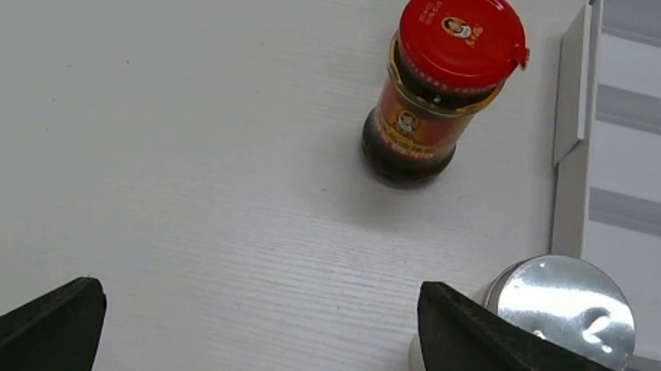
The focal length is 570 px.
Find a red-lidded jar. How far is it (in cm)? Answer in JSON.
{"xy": [459, 42], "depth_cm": 28.7}
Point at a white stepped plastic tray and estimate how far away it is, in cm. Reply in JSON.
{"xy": [653, 121], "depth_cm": 42.3}
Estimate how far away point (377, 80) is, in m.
0.436
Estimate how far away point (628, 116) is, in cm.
42.3
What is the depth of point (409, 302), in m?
0.379
